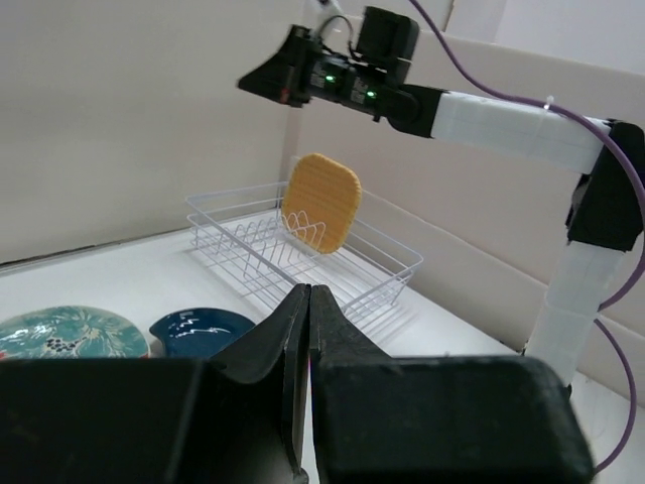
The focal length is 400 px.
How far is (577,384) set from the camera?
741mm

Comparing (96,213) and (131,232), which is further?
(131,232)

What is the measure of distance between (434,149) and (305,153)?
365 mm

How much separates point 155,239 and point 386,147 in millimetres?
553

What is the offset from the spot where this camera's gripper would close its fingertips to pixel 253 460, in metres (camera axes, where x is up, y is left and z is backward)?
(-0.014, 0.004, 0.094)

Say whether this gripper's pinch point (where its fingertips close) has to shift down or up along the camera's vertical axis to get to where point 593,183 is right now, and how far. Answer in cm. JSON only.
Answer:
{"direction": "up", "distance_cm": 8.3}

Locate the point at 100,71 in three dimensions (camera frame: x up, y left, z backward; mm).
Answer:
(292, 372, -645)

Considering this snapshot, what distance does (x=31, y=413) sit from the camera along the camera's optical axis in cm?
3.1

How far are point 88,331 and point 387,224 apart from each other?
0.668 meters

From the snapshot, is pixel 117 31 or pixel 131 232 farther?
pixel 131 232

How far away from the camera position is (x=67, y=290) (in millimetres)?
629

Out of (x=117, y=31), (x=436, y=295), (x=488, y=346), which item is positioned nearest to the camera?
(x=117, y=31)

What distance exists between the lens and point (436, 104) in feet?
1.491

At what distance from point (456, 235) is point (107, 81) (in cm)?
73.9

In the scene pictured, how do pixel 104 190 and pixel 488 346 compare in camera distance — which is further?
pixel 488 346

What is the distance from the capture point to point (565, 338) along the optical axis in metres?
0.470

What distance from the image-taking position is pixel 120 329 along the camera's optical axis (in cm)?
56.2

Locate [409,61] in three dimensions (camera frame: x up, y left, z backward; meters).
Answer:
(0.233, -0.105, -0.490)

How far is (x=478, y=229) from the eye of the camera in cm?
84.2

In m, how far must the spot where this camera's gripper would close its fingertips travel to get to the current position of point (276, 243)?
0.795

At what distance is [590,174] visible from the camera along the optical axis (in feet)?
1.357

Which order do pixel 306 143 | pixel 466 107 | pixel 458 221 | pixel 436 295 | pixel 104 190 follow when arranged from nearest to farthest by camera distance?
pixel 466 107 → pixel 104 190 → pixel 458 221 → pixel 436 295 → pixel 306 143

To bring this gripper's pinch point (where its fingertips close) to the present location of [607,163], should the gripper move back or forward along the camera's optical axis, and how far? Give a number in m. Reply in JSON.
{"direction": "forward", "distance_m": 0.242}

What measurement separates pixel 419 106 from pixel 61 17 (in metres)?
0.541

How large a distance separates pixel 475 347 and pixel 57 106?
0.852 metres

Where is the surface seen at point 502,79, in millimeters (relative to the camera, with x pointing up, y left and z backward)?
(320, -336, -742)

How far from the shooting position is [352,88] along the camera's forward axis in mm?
495
